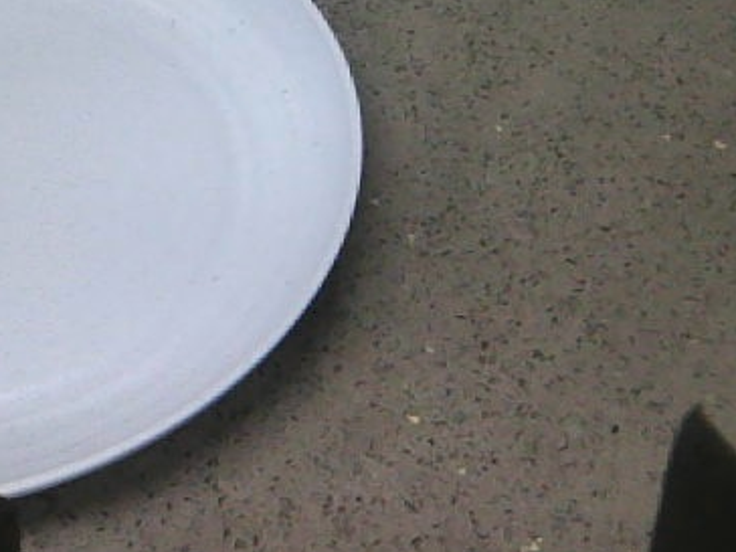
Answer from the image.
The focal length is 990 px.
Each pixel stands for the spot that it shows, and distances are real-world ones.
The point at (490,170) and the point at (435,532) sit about 12.2 cm from each other.
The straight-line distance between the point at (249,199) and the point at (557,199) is 9.7 cm.
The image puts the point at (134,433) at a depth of 23.2 cm.
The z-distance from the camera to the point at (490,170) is 32.2 cm.
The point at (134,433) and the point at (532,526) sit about 10.3 cm from each other.
